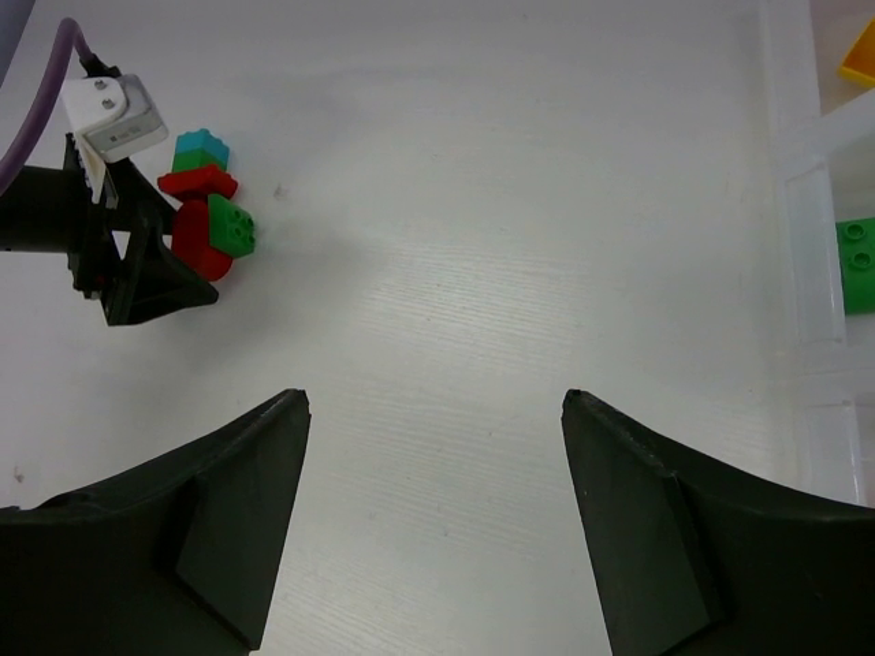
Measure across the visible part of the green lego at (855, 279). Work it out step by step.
Actual size ≈ 4.9 cm
Edge pixels: (855, 220), (855, 315)
Size in pixels = 315 − 220 = 95 px
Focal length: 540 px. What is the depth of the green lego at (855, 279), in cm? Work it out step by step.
Depth = focal length × actual size ÷ size in pixels = 540 × 4.9 ÷ 95 = 27.9 cm
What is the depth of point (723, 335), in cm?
31.0
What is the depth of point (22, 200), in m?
0.326
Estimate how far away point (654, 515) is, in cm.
8.5
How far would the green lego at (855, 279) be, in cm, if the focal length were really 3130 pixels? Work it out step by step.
Depth = focal length × actual size ÷ size in pixels = 3130 × 4.9 ÷ 95 = 161.4 cm
